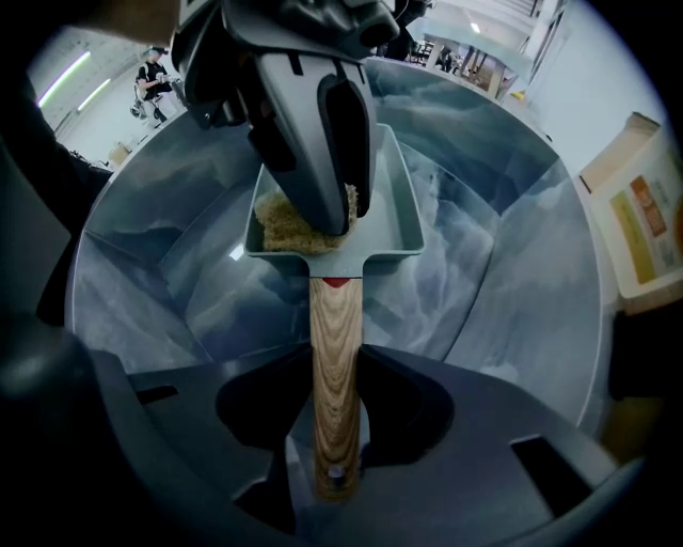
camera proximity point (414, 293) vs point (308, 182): point (308, 182)
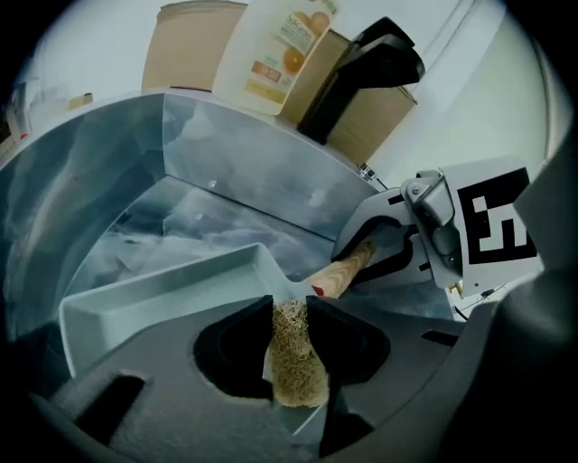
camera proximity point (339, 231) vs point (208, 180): point (208, 180)
